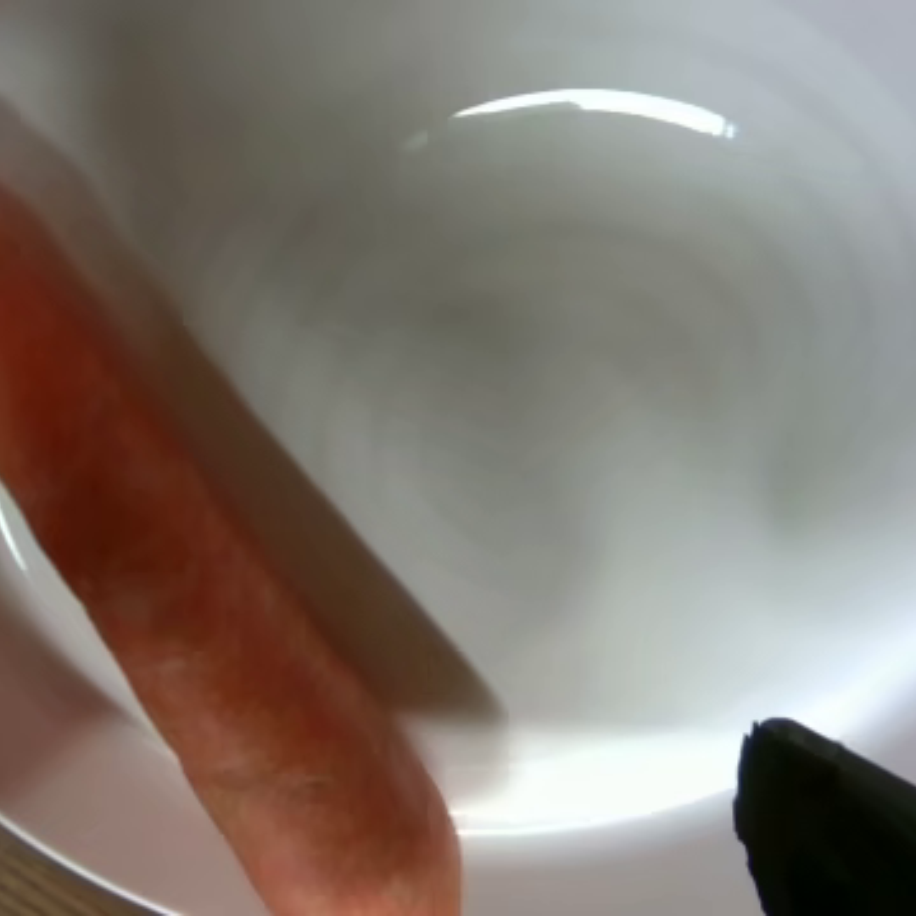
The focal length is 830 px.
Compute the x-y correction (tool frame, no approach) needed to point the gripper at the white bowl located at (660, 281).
4.1 centimetres to the right, 4.7 centimetres up

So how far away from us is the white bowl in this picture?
about 10.5 centimetres

